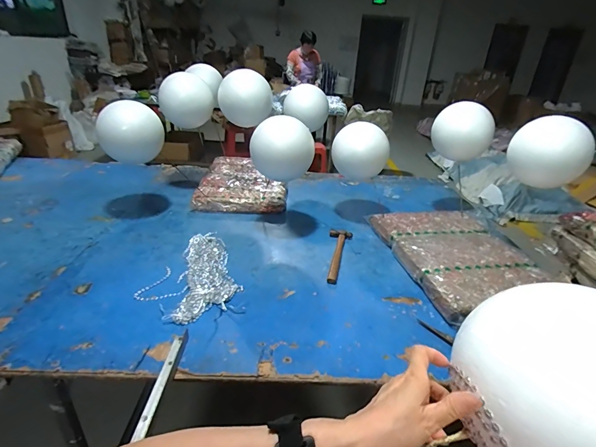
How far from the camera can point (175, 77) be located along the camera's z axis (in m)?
1.252

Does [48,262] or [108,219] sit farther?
[108,219]

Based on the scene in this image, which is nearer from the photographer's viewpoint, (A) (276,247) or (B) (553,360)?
(B) (553,360)

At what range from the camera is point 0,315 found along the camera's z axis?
2.528 ft

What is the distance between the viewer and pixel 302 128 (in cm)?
99.6

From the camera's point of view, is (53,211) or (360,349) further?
(53,211)

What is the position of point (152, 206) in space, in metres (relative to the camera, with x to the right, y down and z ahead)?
(-0.600, -0.070, 1.380)

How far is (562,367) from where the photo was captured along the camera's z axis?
0.880 feet

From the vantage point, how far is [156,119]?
3.645 ft

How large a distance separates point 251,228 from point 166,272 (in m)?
0.350

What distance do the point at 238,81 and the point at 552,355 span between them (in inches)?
48.47

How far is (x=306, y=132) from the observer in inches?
39.63

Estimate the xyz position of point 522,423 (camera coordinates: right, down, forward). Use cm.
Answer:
(17.9, 16.0, 26.8)

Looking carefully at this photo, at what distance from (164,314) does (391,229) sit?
0.724 m

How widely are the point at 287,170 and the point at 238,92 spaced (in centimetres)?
43.7

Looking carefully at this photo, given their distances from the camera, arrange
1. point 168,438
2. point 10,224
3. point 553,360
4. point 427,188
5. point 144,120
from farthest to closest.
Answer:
point 427,188 → point 10,224 → point 144,120 → point 168,438 → point 553,360

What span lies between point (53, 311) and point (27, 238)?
1.763 ft

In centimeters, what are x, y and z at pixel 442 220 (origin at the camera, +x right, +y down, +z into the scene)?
(50.7, -1.0, 117.4)

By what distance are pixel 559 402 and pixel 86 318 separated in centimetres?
85.0

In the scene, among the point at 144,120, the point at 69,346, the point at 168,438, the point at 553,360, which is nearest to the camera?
the point at 553,360

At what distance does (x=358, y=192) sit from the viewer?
1.592m

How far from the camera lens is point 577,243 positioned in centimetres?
106.3

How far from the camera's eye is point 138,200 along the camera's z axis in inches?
54.83
